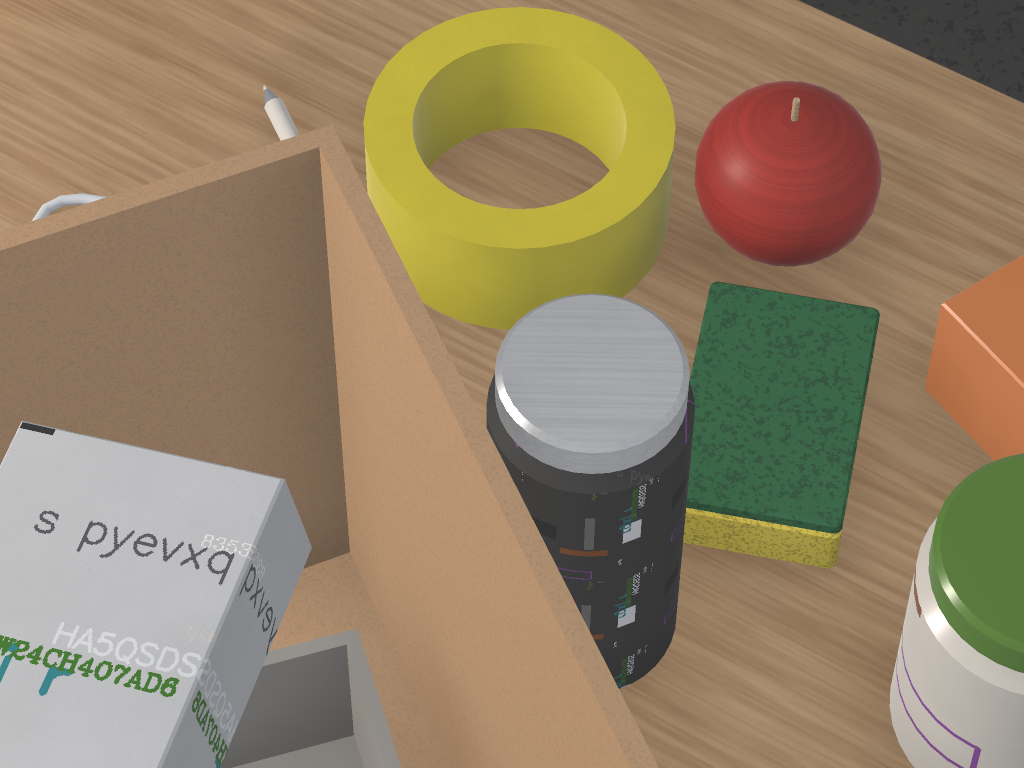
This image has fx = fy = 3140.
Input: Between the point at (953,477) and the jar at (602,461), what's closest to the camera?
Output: jar at (602,461)
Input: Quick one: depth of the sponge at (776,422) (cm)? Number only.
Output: 106.2
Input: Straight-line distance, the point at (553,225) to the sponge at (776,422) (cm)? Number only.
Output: 10.4
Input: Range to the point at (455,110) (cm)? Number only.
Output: 115.2
